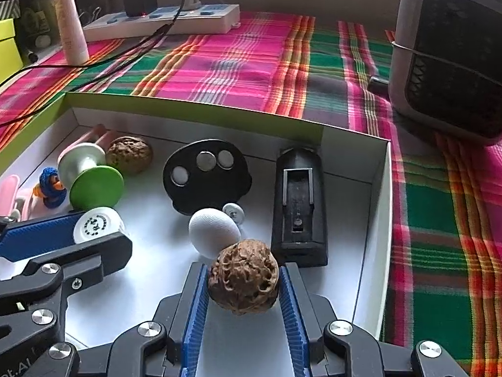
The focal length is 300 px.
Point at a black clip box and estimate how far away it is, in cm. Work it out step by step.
Location: (299, 206)
Edge pixels: (273, 206), (325, 206)
Span in the image = 325 − 273 = 52 px
Real span ≈ 2.4 cm
Distance = focal length × real span / span in the image = 300 × 2.4 / 52 = 13.8 cm
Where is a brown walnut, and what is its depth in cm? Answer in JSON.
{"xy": [243, 282], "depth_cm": 10.3}
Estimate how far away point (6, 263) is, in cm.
14.2
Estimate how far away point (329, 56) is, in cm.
29.9
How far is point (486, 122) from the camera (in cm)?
16.8
